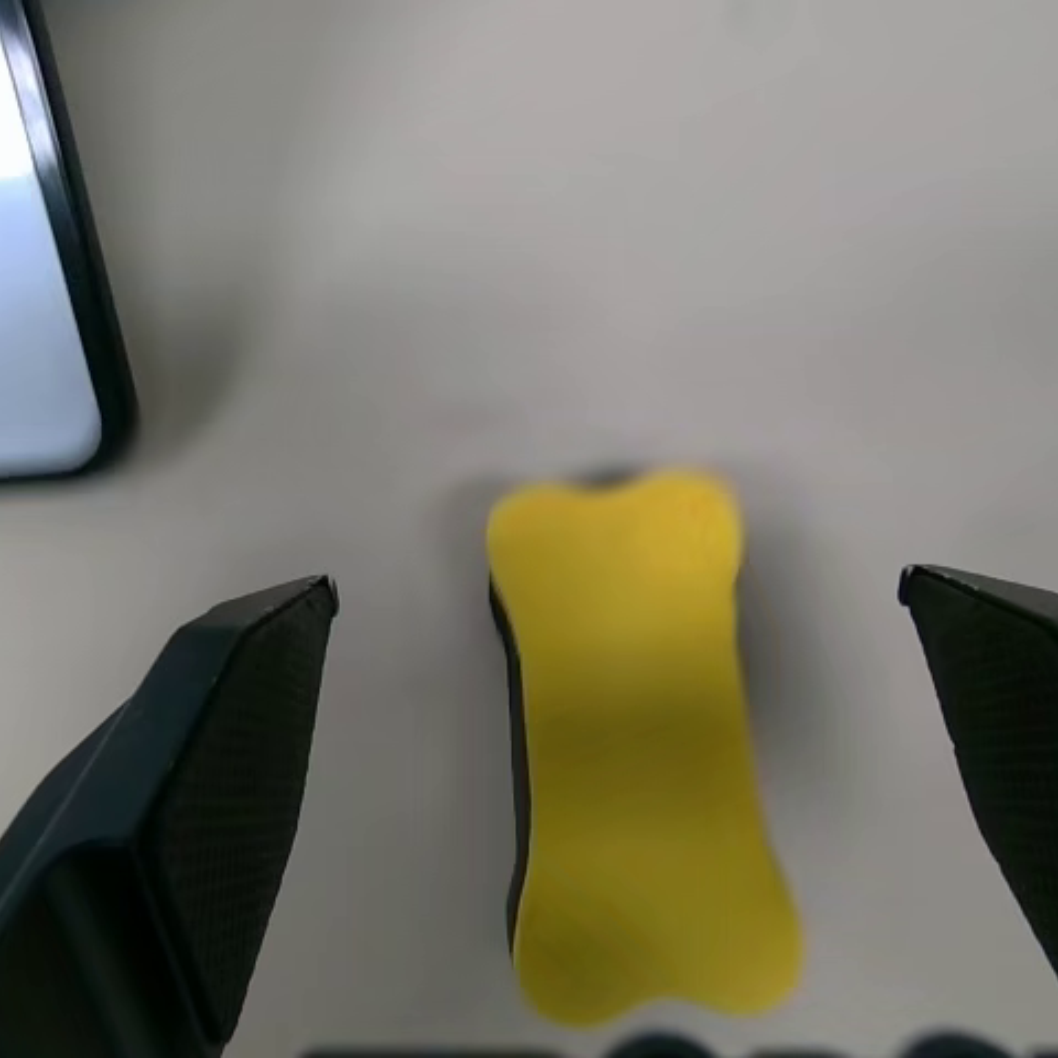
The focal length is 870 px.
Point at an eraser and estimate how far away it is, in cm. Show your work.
Position in the image: (638, 739)
Endpoints: (623, 484), (659, 999)
Size in the image = sqrt((659 - 623)^2 + (999 - 484)^2) = 516 px
True size ≈ 7.3 cm
Depth = focal length * true size / size in the image = 870 * 7.3 / 516 = 12.3 cm
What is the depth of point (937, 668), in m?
0.097
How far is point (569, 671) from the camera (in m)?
0.128
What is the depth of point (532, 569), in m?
0.130
